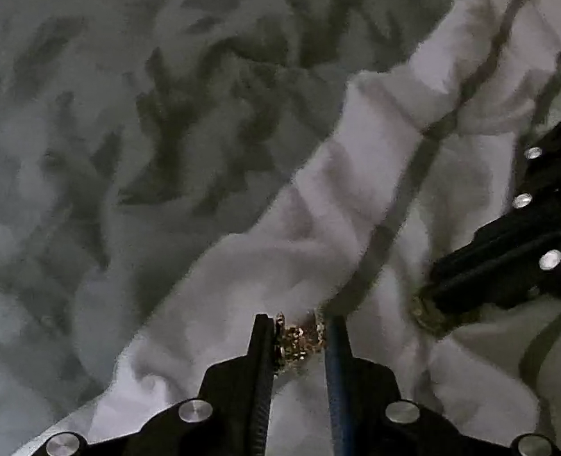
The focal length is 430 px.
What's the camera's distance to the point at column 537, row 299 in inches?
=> 6.1 in
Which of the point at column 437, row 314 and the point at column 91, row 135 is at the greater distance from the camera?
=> the point at column 91, row 135
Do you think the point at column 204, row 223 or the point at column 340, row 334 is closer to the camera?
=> the point at column 340, row 334
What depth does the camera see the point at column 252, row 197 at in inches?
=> 7.1 in
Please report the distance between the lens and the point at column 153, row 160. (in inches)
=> 7.2 in
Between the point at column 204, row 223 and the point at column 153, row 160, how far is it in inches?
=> 1.6 in
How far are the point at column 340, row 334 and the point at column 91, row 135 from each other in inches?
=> 5.9 in
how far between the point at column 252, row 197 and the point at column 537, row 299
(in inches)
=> 5.1 in
